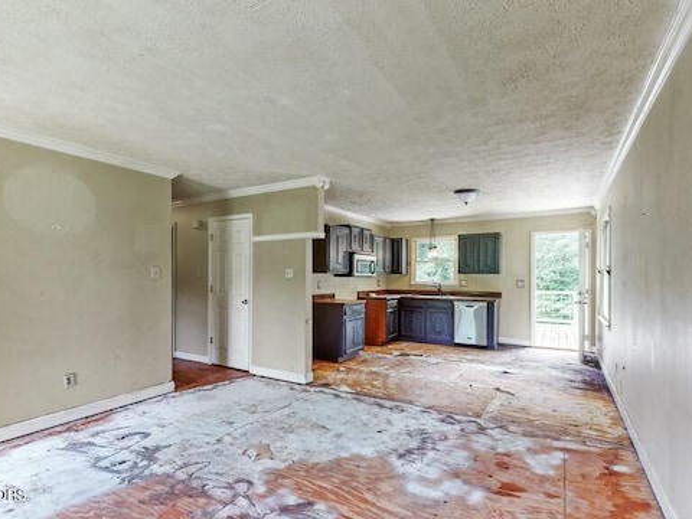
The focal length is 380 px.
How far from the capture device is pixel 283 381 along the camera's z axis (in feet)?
15.4

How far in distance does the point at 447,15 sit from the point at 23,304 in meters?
3.77

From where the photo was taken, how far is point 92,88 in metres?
2.46

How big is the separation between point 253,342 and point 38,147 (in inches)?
116

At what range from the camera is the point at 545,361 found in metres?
5.44

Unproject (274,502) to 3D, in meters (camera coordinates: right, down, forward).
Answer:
(-0.40, 1.40, 2.24)

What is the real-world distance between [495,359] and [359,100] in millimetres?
4656

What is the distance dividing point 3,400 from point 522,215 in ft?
23.3

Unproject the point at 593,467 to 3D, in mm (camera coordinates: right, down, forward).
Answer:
(1690, 1421, 2468)

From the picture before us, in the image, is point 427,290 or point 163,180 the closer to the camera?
point 163,180

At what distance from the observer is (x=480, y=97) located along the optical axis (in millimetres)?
2349

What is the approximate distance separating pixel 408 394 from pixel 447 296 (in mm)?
3458

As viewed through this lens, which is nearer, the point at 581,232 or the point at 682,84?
the point at 682,84

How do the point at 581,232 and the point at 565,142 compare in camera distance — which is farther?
the point at 581,232

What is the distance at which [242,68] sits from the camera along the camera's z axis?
7.06ft

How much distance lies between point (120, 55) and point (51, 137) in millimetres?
1845

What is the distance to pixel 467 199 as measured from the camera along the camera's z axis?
489 centimetres

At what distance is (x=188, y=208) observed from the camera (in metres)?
5.89

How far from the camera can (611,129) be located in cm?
279

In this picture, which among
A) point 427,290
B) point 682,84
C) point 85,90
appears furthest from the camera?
point 427,290

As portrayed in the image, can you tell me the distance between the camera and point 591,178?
13.8 ft

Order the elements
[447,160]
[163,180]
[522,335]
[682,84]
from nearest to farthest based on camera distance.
[682,84] → [447,160] → [163,180] → [522,335]

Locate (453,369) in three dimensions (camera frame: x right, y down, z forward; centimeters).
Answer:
(149, 152, 513)
